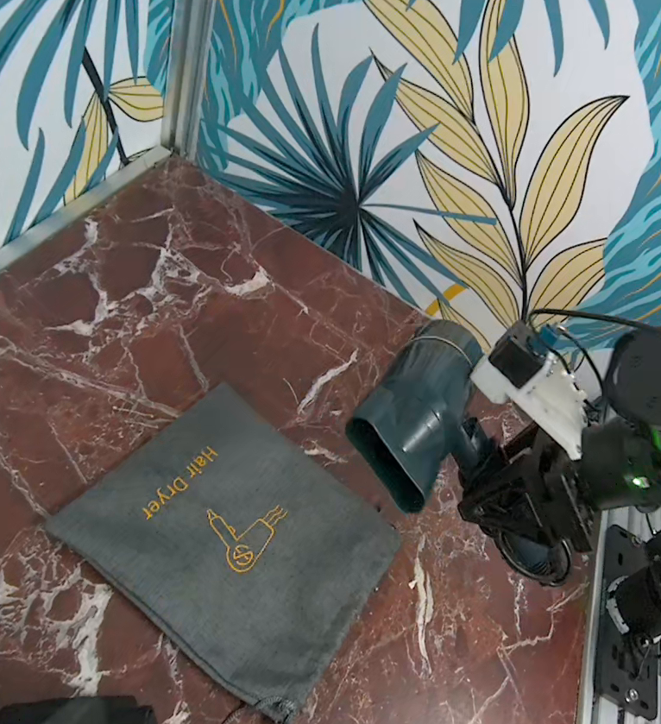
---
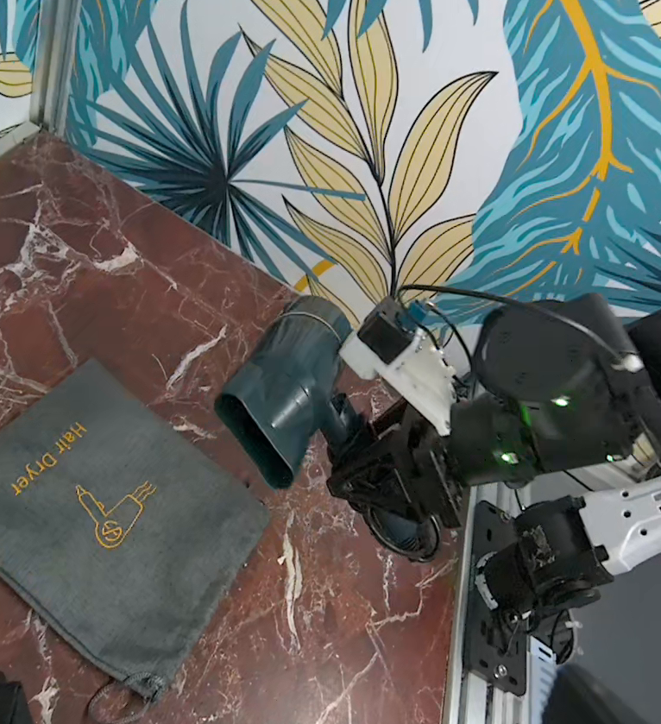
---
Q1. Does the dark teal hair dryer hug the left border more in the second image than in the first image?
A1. yes

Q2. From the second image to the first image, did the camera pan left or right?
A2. left

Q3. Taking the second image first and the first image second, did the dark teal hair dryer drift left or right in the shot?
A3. right

